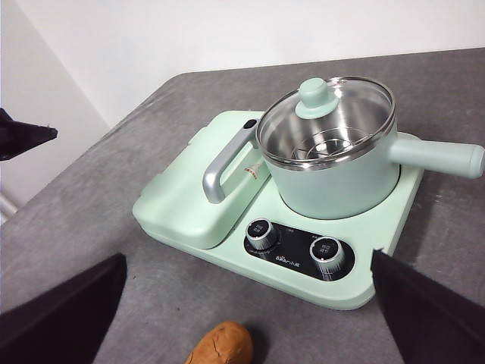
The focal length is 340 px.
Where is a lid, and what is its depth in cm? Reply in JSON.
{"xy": [329, 121], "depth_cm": 41.8}
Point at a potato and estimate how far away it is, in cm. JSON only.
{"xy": [226, 344], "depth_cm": 34.3}
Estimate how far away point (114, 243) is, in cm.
59.5
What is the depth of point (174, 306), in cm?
45.5
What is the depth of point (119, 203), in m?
0.680
